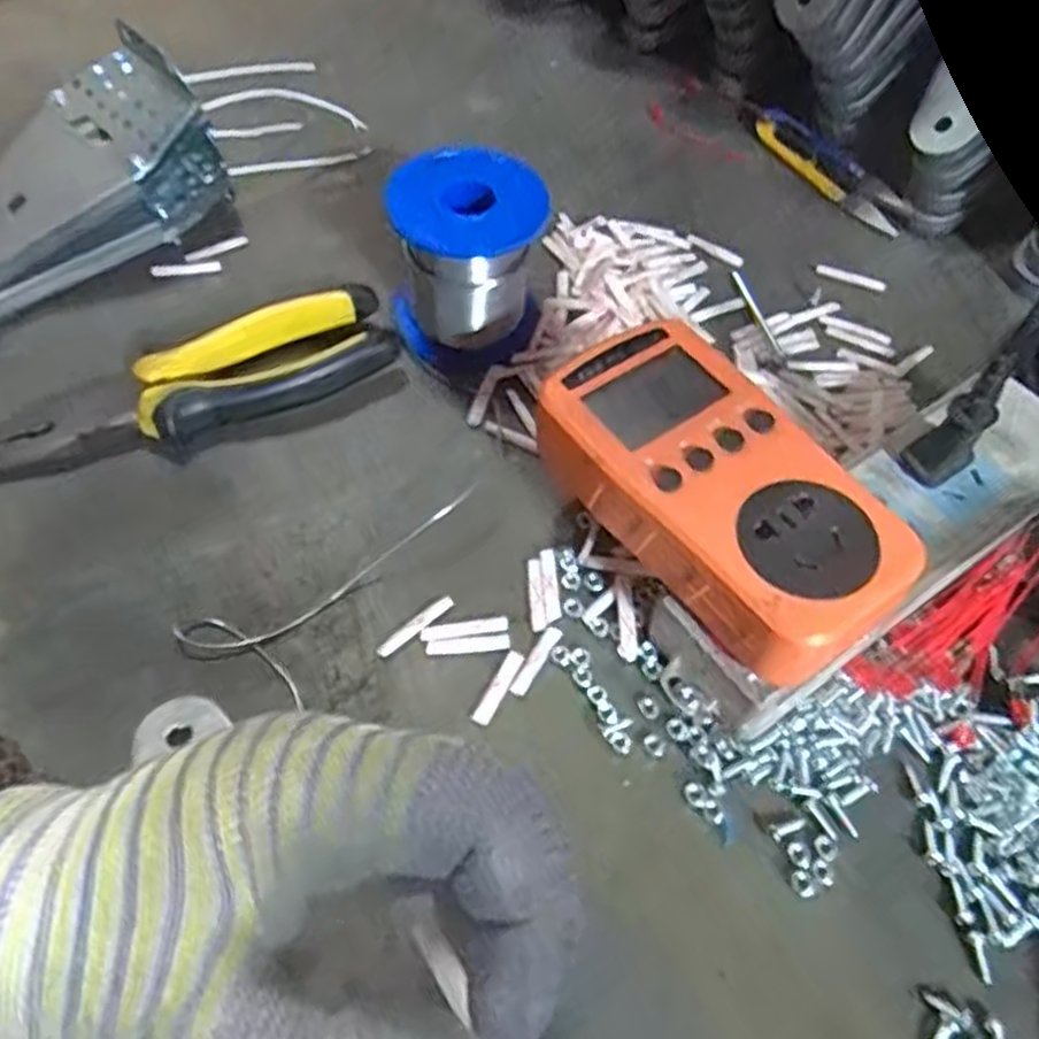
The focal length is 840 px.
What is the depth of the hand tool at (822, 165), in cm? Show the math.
Edges: (758, 111), (902, 229)
Actual span across the view ≈ 9.6 cm
Apparent span = √((902 - 758)² + (229 - 111)²) = 186 px
Distance = focal length × actual span / apparent span = 840 × 9.6 / 186 = 43.4 cm
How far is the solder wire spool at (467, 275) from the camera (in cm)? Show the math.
Edges: (467, 148), (467, 378)
Actual span across the view ≈ 9.5 cm
Apparent span = 378 - 148 = 230 px
Distance = focal length × actual span / apparent span = 840 × 9.5 / 230 = 34.7 cm
